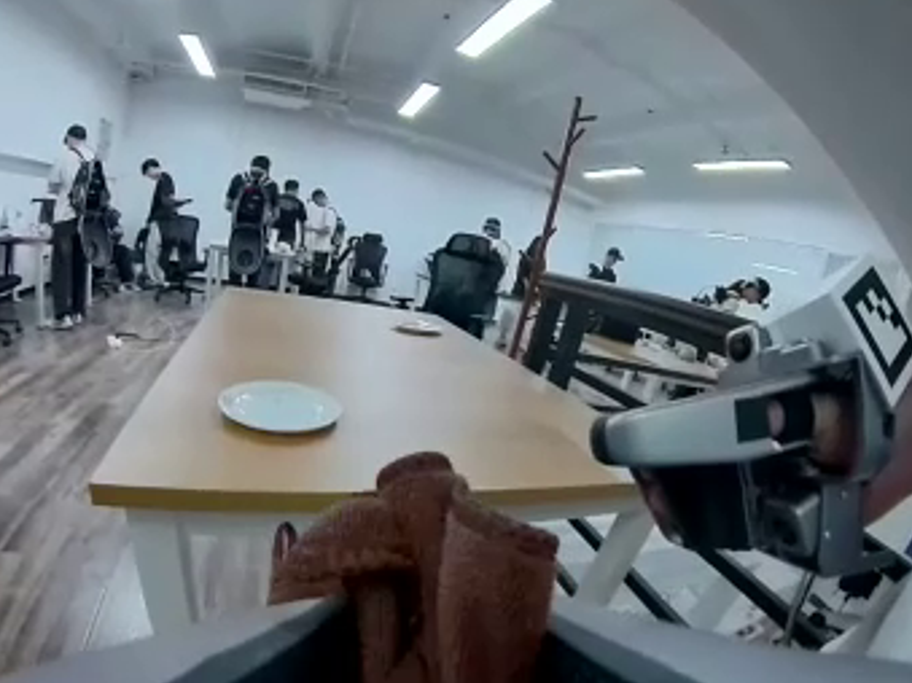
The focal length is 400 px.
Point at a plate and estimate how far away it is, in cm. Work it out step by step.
Location: (283, 410)
Edge pixels: (221, 408), (340, 408)
Apparent size = 340 − 221 = 119 px
Physical size ≈ 14.6 cm
Distance from the camera = focal length × physical size ÷ apparent size = 400 × 14.6 ÷ 119 = 49.1 cm
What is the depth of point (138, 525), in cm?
32.3
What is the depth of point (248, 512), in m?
0.350
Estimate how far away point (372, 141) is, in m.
4.924
